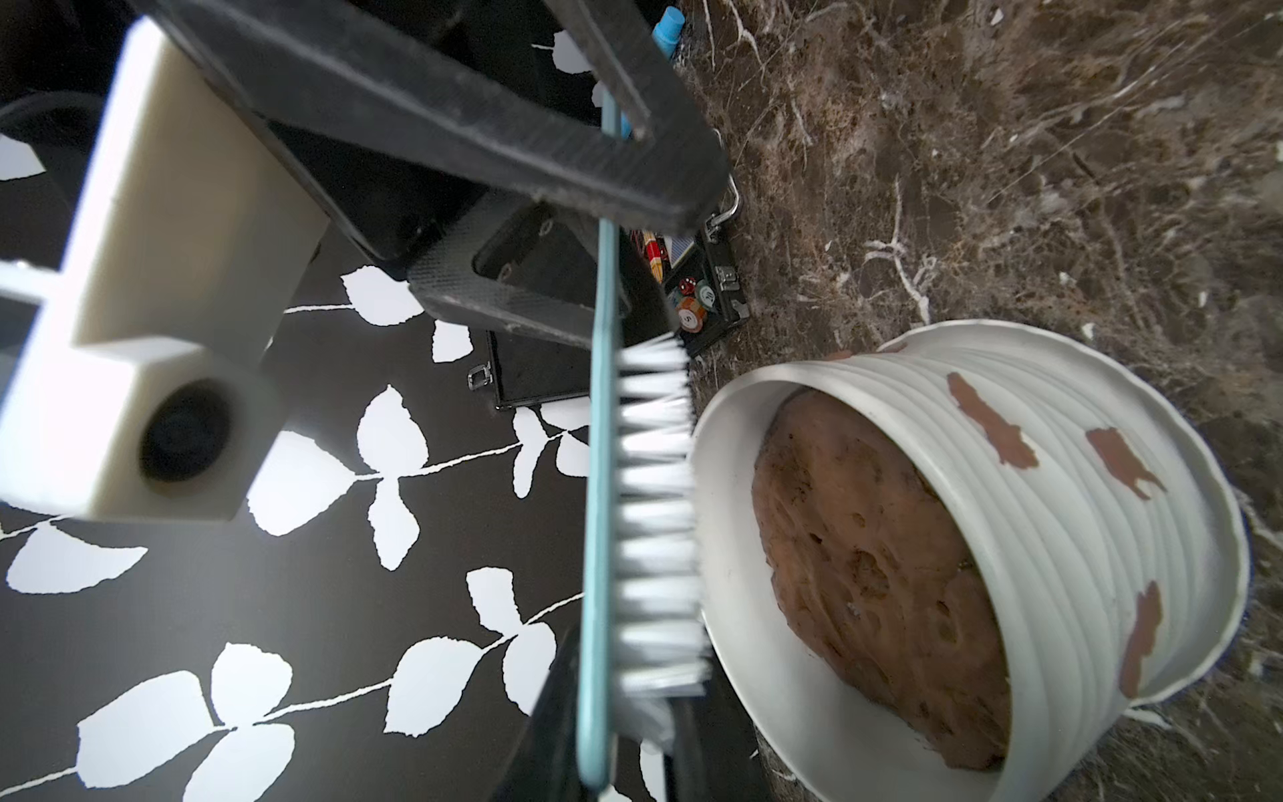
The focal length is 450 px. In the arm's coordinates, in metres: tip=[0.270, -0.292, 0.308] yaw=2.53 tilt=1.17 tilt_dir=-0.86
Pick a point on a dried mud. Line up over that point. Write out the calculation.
Dried mud: at (989, 423)
Where the gripper would land: (999, 511)
Gap right in the picture ≈ -0.023 m
Gap up in the picture ≈ 0.018 m
Picture right, in the arm's axes = (cos(yaw), sin(yaw)) = (cos(2.53), sin(2.53)) = (-0.819, 0.574)
Picture up, in the arm's axes = (-sin(yaw), cos(yaw)) = (-0.574, -0.819)
Move = gap right · picture right + gap up · picture up = -0.023 · (-0.819, 0.574) + 0.018 · (-0.574, -0.819) = (0.009, -0.028) m
New position = tip + move = (0.270, -0.292) + (0.009, -0.028) = (0.279, -0.320) m
Distance to move = √(0.009² + (-0.028)²) = 0.029 m
Lined up before moving (within 0.02 m)? 0.029 ≥ 0.02, so no
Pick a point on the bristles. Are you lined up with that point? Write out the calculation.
Bristles: at (656, 514)
Where the gripper would land: (999, 511)
Gap right in the picture ≈ 0.011 m (measured parallel to the ground, though from here the point appears left of the landing spot)
Gap up in the picture ≈ 0.035 m
Picture right, in the arm's axes = (cos(yaw), sin(yaw)) = (cos(2.53), sin(2.53)) = (-0.819, 0.574)
Picture up, in the arm's axes = (-sin(yaw), cos(yaw)) = (-0.574, -0.819)
Move = gap right · picture right + gap up · picture up = 0.011 · (-0.819, 0.574) + 0.035 · (-0.574, -0.819) = (-0.029, -0.022) m
New position = tip + move = (0.270, -0.292) + (-0.029, -0.022) = (0.241, -0.314) m
Distance to move = √((-0.029)² + (-0.022)²) = 0.036 m
Lined up (within 0.02 m)? 0.036 ≥ 0.02, so no
